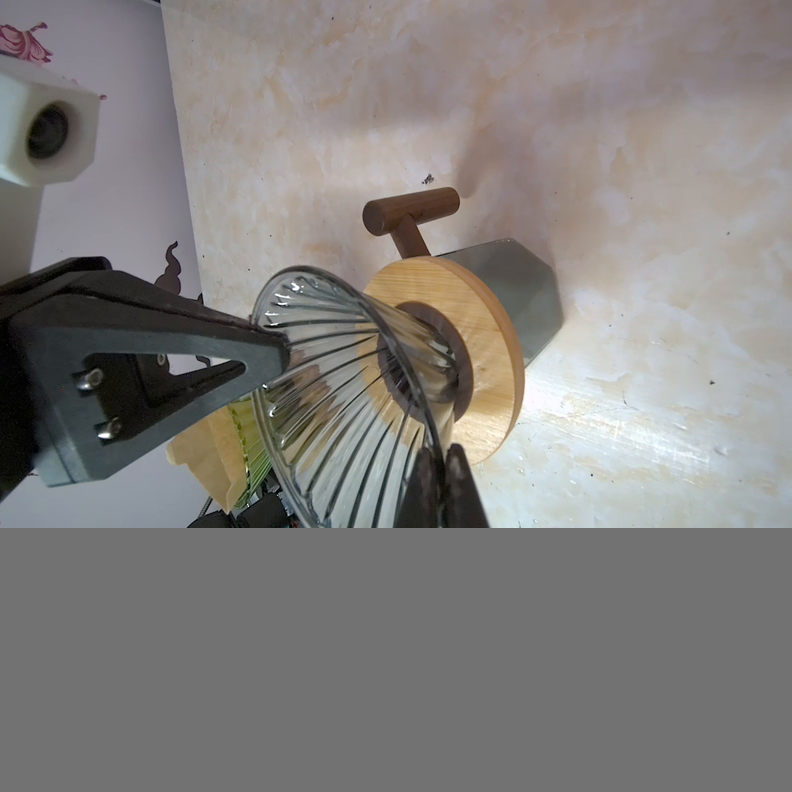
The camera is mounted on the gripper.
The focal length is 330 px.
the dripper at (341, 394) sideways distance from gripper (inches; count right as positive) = -2
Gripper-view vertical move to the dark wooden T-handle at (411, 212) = up
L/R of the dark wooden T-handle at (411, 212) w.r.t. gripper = left
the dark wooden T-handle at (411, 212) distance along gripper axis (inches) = 5
